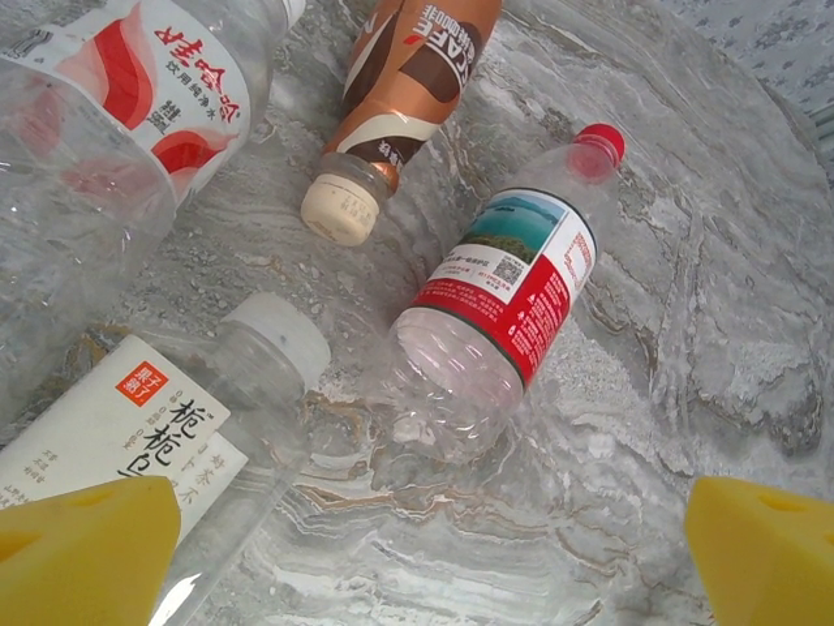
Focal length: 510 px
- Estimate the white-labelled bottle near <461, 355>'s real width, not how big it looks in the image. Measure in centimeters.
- 6.0 cm
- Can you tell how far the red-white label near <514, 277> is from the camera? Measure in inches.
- 8.7 in
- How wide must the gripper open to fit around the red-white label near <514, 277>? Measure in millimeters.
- 59 mm
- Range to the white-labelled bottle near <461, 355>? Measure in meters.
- 0.199 m
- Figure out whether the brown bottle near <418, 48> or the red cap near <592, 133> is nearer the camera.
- the brown bottle
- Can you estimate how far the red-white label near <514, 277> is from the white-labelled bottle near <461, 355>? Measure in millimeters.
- 45 mm
